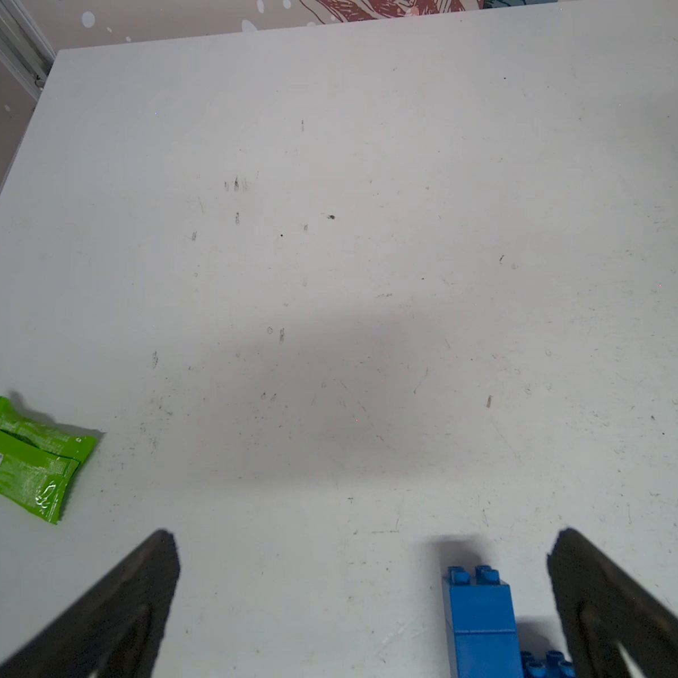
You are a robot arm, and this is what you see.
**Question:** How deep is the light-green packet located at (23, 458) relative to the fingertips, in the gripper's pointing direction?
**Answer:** 12.8 centimeters

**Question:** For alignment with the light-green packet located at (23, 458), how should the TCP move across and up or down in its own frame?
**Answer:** left: 22.5 centimeters, down: 9.7 centimeters

